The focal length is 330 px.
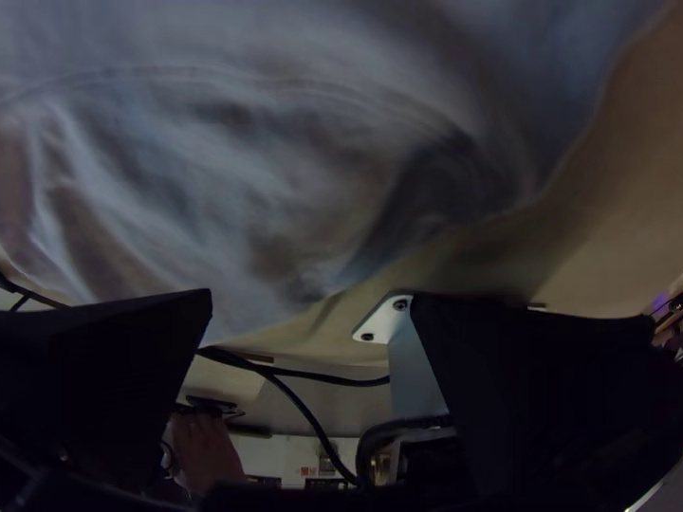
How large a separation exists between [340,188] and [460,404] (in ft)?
0.23

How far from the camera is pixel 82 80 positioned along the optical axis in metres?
0.05

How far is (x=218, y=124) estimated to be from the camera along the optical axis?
71 mm

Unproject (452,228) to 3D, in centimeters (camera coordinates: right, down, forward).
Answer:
(3.8, -0.8, 10.7)

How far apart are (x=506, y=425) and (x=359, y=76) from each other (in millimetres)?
85

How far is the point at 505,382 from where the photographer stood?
64 mm

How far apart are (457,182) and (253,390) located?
1.113 ft

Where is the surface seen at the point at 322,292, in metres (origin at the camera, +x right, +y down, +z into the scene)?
(-0.008, 0.015, 0.135)

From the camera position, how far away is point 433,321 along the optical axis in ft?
0.33

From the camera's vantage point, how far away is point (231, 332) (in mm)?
164

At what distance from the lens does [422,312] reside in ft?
0.35

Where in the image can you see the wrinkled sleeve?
[191, 190]

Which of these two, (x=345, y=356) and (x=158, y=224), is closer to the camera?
(x=158, y=224)

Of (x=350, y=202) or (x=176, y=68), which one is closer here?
(x=176, y=68)

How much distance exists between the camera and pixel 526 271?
13.6 cm

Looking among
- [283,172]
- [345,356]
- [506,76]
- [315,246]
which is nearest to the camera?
[506,76]

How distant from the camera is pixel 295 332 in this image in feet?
0.58

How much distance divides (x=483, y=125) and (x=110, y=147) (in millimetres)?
101
